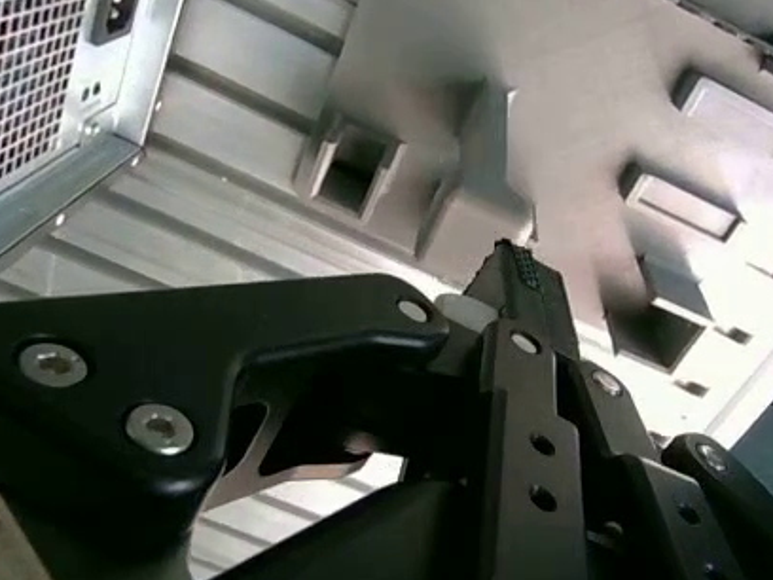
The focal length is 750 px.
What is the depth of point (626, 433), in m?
0.117
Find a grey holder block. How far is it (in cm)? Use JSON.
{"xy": [753, 127], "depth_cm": 32.9}
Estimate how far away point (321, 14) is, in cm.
32.8
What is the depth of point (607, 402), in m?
0.123
